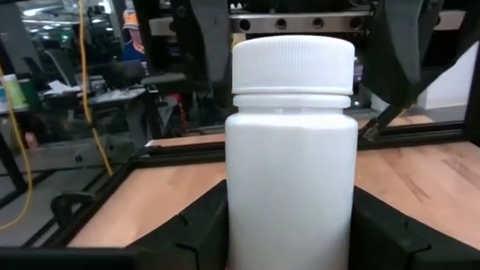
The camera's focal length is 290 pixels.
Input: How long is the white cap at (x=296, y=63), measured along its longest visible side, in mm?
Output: Roughly 34 mm at its longest.
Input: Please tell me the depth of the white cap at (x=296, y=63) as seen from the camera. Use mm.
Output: It's about 74 mm away.
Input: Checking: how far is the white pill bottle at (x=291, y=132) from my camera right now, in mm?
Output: The white pill bottle at (x=291, y=132) sits about 74 mm away.
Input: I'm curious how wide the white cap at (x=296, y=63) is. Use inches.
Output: Approximately 0.6 in.
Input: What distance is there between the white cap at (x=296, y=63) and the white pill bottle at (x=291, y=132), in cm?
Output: roughly 1.8 cm
